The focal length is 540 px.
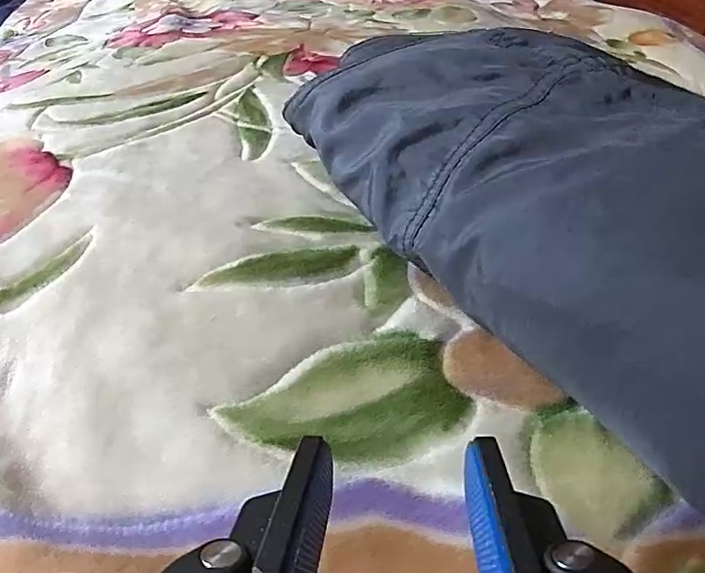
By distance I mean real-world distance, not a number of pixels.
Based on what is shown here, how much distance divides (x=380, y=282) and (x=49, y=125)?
0.32 meters

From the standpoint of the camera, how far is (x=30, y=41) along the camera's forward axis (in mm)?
633

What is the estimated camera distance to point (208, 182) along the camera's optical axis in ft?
1.02

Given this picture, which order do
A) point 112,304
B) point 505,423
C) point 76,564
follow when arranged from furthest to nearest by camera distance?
point 112,304, point 505,423, point 76,564

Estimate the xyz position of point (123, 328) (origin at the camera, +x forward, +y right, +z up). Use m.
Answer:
(0.216, -0.098, -0.017)

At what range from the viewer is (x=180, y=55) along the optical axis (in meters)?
0.51

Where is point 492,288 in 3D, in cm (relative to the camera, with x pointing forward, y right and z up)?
(19.5, 5.1, 0.0)

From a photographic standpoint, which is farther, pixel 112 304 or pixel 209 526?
pixel 112 304

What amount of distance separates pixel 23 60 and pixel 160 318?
57.8cm

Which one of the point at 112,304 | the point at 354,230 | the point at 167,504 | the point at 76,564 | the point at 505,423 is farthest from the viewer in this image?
the point at 354,230

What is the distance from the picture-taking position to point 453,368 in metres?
0.21

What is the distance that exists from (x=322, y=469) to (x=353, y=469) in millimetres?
72

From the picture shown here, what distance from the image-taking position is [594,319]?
0.547 feet

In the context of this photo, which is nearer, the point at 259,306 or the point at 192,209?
the point at 259,306

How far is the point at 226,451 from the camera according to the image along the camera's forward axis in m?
0.17

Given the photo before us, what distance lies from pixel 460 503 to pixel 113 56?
571mm

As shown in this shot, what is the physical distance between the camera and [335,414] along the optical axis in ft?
0.62

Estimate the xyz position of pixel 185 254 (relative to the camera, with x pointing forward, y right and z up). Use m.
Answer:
(0.257, -0.082, 0.016)

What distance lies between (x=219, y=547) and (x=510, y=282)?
5.62 inches

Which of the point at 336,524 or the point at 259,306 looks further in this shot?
the point at 259,306

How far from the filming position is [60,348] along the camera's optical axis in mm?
205

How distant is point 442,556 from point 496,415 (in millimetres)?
64

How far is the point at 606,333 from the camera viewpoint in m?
0.16
